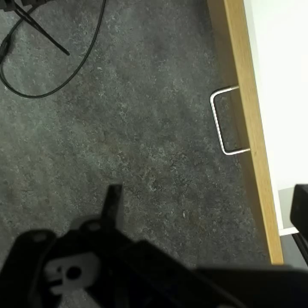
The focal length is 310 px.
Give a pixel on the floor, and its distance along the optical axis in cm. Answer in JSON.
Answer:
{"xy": [147, 129], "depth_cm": 136.7}

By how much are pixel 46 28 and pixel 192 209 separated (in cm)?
104.9

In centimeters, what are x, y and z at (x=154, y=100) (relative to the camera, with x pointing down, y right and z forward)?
(-22.1, 0.2, 129.7)

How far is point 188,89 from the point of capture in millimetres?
1261

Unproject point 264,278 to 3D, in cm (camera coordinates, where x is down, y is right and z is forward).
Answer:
(3.6, 3.2, 9.3)

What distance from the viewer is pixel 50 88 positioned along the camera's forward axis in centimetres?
129.9

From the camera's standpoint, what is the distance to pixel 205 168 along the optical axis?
1.45 m

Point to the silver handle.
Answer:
[217, 124]

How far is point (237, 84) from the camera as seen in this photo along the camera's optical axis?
0.35 m

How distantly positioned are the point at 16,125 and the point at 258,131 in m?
1.28

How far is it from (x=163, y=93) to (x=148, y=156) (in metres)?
0.32

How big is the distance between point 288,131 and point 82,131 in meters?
1.06

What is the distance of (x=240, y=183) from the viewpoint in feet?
4.83

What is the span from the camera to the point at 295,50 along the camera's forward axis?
42.7 centimetres

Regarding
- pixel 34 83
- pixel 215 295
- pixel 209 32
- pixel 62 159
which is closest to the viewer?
pixel 215 295

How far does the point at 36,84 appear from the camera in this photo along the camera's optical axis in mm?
1293

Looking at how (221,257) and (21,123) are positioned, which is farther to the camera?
(221,257)

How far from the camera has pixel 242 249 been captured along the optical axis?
171.3 cm

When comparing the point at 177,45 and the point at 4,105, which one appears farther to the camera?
the point at 4,105
